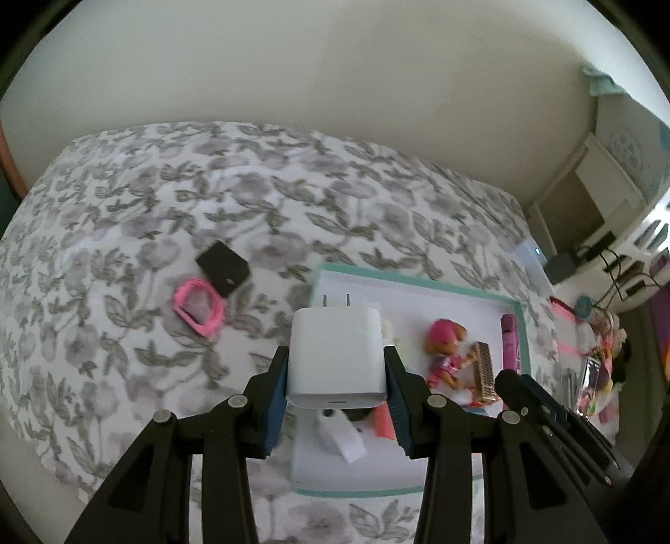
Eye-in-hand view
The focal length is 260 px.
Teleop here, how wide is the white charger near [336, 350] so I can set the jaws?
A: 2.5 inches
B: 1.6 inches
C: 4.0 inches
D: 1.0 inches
B
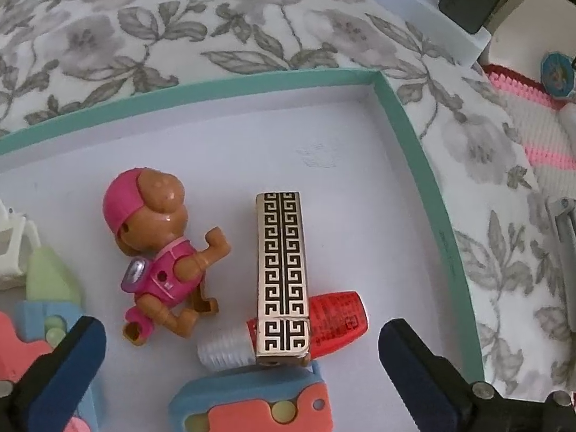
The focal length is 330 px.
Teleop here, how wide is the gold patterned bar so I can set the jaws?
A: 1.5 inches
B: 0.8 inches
B
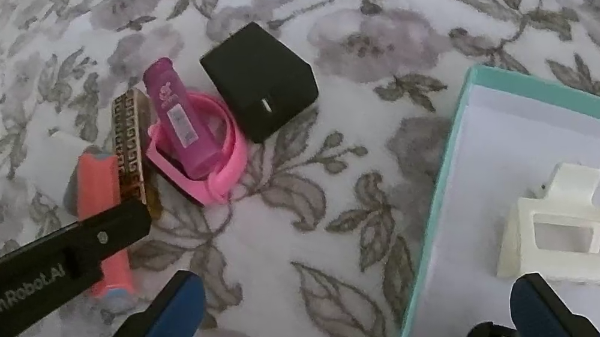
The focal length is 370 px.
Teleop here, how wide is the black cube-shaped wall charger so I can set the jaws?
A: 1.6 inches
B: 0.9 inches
A
